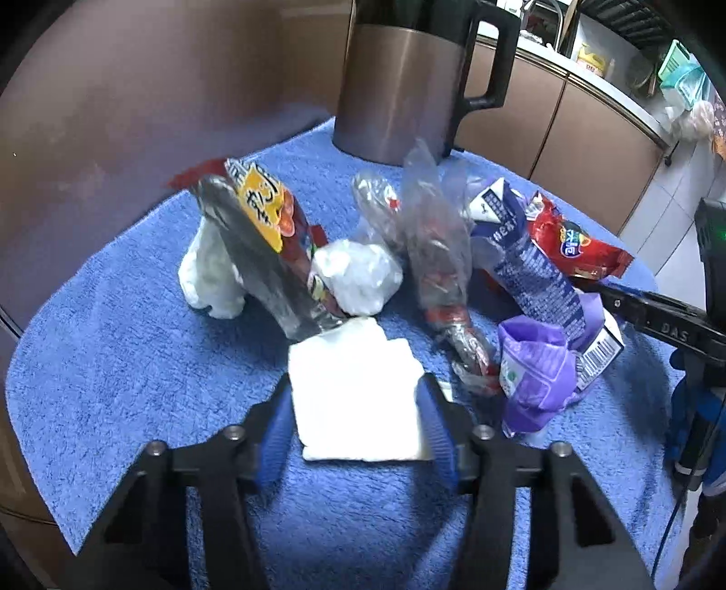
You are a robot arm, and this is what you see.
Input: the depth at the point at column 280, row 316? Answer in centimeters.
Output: Looks like 10.6 cm.
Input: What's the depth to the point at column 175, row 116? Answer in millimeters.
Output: About 173 mm from the camera.
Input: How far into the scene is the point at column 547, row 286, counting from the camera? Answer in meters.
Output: It's 0.125 m away.
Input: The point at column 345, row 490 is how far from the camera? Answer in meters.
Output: Its depth is about 0.094 m.
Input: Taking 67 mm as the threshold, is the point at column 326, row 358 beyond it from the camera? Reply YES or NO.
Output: YES.
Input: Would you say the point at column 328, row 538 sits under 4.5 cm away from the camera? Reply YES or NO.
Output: NO.
